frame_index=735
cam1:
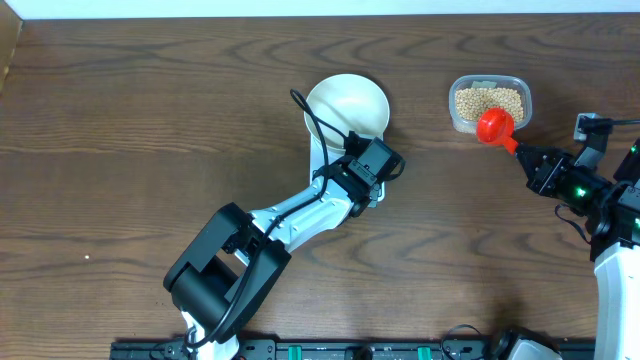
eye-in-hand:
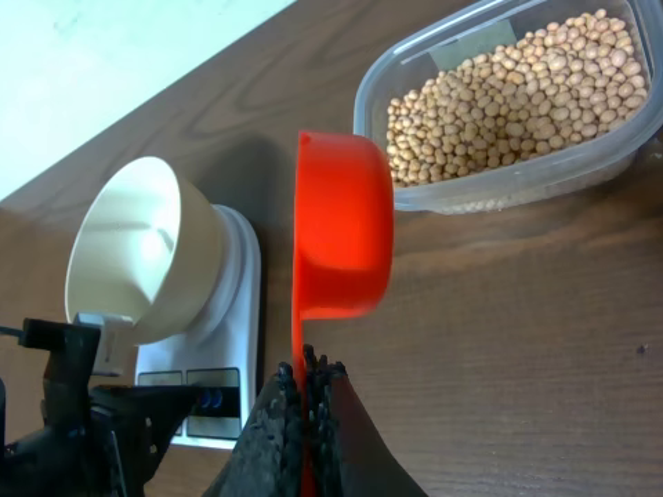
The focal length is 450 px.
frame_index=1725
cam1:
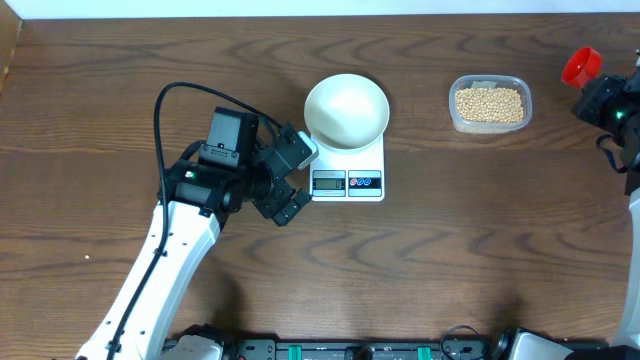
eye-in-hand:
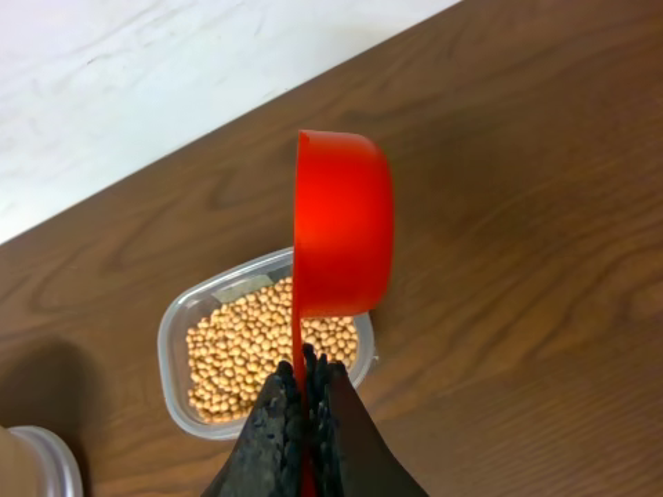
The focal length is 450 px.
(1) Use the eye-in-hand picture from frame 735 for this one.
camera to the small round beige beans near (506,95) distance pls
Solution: 10 inches.
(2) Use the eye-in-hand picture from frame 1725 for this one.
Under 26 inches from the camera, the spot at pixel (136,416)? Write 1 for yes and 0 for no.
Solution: 1
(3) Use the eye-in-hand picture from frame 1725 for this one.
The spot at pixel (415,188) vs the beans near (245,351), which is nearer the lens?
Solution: The beans near (245,351).
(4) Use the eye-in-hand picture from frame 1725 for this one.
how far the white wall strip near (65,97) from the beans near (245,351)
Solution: 12 inches.
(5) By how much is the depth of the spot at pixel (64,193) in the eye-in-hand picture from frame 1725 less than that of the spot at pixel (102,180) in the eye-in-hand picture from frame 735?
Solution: 6 inches.
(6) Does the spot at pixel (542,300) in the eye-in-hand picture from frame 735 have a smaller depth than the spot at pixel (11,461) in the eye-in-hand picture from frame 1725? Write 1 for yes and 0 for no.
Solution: 1
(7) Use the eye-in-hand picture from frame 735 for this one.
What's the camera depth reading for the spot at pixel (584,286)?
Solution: 10 inches.
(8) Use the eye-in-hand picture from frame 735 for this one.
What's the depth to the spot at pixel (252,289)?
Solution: 15 inches.
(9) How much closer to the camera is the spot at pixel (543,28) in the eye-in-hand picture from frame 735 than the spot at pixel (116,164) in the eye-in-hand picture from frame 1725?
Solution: 9 inches.
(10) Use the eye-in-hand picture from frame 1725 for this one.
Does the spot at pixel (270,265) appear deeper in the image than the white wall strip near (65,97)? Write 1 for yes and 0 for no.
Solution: 0
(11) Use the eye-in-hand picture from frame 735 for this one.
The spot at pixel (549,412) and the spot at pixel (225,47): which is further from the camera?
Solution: The spot at pixel (225,47).
